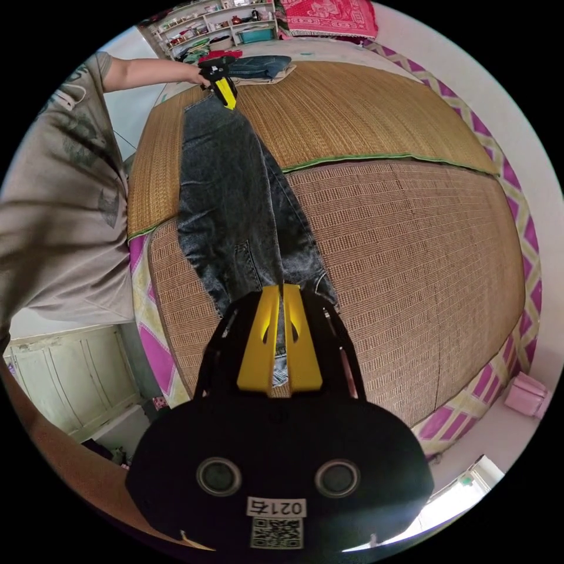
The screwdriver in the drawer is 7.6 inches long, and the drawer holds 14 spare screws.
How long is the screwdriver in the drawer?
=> 7.6 inches
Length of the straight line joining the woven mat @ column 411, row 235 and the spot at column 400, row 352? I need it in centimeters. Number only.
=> 20.8
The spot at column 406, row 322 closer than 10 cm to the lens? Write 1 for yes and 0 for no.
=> 0
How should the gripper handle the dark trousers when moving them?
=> Grip the fabric firmly at an edge and lift slowly so it doesn't bunch up or slip.
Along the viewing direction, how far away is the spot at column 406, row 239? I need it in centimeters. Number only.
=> 23.2
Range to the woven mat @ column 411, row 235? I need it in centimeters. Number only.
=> 23.0
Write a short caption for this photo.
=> Handling jeans with two grippers
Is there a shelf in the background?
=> Yes, there is a shelf with items on it at the top of the photo.
